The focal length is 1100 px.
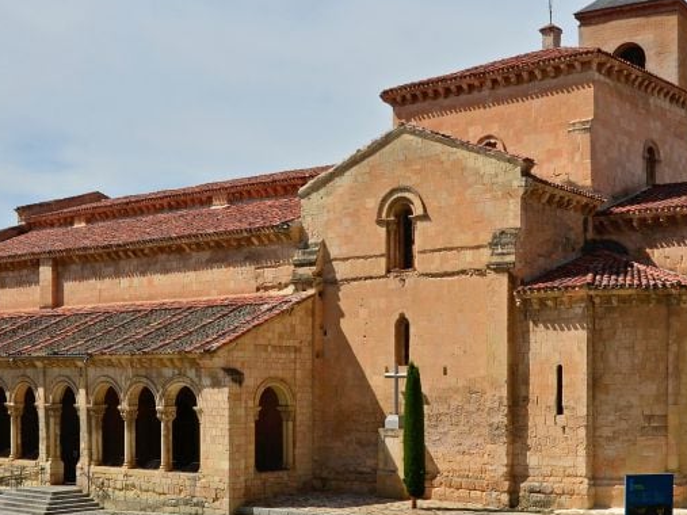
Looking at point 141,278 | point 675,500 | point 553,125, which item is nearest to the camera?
point 675,500

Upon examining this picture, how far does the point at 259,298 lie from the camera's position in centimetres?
3362

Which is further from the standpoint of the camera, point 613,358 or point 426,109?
point 426,109

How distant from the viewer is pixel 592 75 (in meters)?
30.8

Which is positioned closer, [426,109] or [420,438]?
[420,438]

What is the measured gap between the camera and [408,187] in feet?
99.9

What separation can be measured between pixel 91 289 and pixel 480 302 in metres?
17.4

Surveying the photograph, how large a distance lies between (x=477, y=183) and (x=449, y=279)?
8.89ft

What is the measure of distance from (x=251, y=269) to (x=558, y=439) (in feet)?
39.7

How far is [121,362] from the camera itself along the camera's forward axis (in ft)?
104

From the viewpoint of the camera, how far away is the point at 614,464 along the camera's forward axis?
87.0ft

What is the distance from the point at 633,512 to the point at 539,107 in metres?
16.9

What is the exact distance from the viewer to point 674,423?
26522mm

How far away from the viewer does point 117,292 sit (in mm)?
39684

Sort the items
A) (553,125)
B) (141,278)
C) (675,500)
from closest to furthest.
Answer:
(675,500), (553,125), (141,278)

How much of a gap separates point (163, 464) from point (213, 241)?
803cm

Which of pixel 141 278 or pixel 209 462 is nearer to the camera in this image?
pixel 209 462

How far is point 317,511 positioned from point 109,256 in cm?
1554

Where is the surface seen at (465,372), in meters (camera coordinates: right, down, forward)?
(3.22, 3.00, 28.88)

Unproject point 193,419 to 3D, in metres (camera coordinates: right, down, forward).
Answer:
(-4.87, 5.25, 36.52)

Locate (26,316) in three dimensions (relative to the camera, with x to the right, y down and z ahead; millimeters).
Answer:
(-11663, 2140, 41548)

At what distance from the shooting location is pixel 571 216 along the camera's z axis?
29983 mm

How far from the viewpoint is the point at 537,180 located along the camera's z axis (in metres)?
28.2
